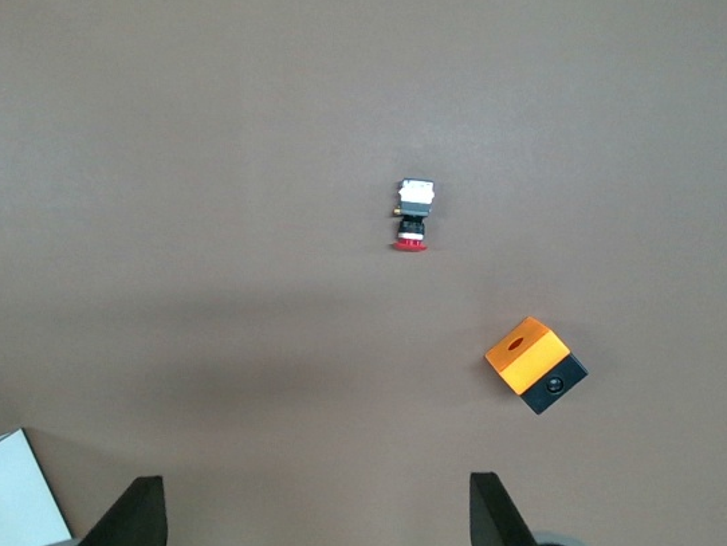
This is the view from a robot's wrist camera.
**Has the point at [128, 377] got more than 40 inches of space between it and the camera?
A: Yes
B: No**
B: No

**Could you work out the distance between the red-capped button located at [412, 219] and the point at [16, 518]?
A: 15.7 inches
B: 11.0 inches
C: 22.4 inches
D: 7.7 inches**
C: 22.4 inches

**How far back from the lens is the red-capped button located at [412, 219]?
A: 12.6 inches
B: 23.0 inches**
B: 23.0 inches

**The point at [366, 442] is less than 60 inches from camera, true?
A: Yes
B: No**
A: Yes

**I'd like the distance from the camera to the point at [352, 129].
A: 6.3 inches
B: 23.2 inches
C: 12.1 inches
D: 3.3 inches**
B: 23.2 inches

